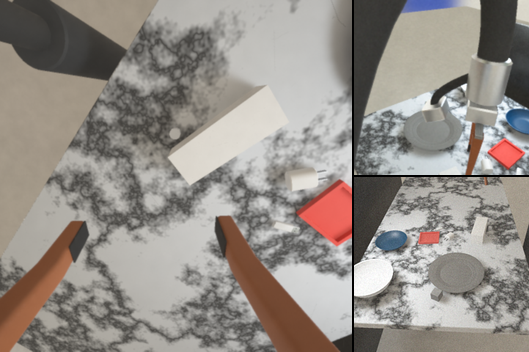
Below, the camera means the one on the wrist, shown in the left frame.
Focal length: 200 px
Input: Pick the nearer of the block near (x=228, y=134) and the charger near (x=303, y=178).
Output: The block
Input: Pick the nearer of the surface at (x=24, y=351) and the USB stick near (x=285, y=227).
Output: The USB stick near (x=285, y=227)
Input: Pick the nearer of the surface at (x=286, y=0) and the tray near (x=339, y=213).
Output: The surface at (x=286, y=0)
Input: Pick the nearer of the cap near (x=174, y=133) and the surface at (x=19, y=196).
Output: The cap near (x=174, y=133)
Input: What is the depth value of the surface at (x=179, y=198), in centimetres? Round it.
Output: 36 centimetres
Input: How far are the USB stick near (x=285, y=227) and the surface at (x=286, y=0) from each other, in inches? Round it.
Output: 13 inches
